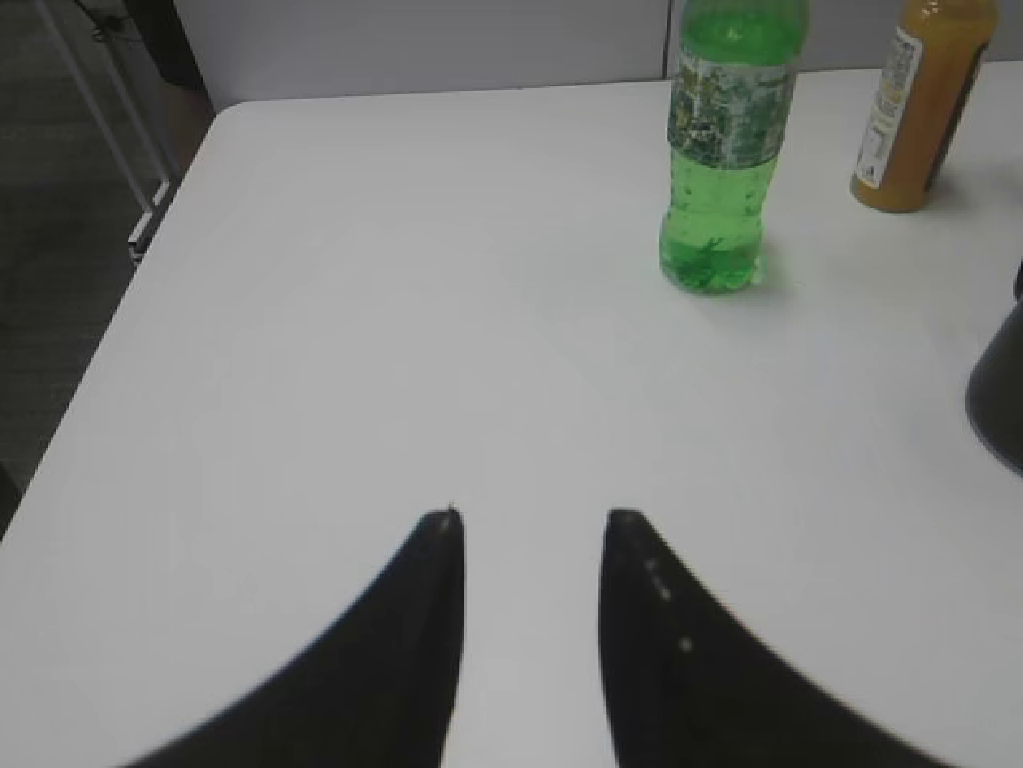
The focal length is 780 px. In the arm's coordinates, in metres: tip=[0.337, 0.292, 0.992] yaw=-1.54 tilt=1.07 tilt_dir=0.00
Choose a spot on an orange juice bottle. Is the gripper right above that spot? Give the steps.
Orange juice bottle: at (915, 104)
Going straight down, the gripper lands: below the image
Offset right in the image ≈ 0.235 m
Offset up in the image ≈ 0.362 m
Image right, in the arm's axes = (cos(yaw), sin(yaw)) = (cos(-1.54), sin(-1.54)) = (0.031, -1.000)
Image up, in the arm's axes = (-sin(yaw), cos(yaw)) = (1.000, 0.031)
Move = offset right * image right + offset up * image up = 0.235 * (0.031, -1.000) + 0.362 * (1.000, 0.031) = (0.369, -0.224) m
Goal = tip + move = (0.337, 0.292) + (0.369, -0.224) = (0.706, 0.068) m
Distance to move = sqrt(0.369^2 + (-0.224)^2) = 0.432 m
Lined up (within 0.02 m)? 0.432 >= 0.02, so no
